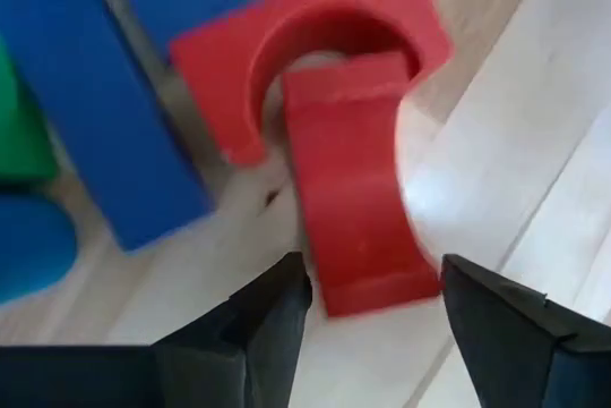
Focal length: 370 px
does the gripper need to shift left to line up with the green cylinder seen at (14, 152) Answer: Yes
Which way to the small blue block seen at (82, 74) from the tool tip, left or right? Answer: Left
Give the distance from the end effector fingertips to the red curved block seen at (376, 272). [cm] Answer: Approximately 0.5 centimeters
